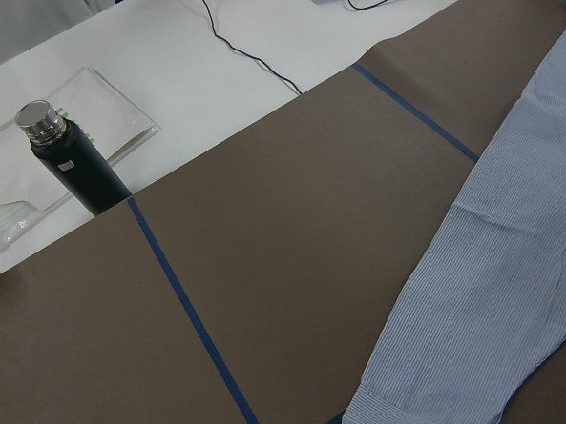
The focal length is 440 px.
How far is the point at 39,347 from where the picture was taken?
529 millimetres

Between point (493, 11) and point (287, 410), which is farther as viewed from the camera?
point (493, 11)

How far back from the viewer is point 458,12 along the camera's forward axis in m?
0.72

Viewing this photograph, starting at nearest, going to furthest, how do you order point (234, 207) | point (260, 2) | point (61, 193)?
point (234, 207)
point (61, 193)
point (260, 2)

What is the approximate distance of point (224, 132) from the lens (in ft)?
2.66

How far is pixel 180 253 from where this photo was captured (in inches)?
22.34

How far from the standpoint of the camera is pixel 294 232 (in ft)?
1.83

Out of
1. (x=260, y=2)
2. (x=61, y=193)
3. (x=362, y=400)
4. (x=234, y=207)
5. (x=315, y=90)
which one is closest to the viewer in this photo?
(x=362, y=400)

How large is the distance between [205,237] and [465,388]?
1.118 ft

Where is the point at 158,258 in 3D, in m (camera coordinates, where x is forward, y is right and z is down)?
(0.569, -0.160, 0.060)

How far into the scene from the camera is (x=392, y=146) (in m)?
0.60

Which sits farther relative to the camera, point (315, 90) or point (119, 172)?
point (119, 172)

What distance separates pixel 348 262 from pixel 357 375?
12.9 cm

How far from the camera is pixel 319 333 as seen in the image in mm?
485

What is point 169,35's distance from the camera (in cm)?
99.7

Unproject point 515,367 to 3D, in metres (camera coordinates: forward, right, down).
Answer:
(0.436, 0.228, 0.152)

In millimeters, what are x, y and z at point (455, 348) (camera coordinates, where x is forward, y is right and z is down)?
(455, 176, 139)

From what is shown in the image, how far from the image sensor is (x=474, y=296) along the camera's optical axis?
1.571 feet

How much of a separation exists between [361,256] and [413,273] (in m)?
0.06

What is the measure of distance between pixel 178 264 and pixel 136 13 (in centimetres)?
77.5

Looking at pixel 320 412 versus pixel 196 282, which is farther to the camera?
pixel 196 282

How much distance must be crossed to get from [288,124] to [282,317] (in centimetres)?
29.4

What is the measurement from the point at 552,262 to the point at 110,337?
50.7cm
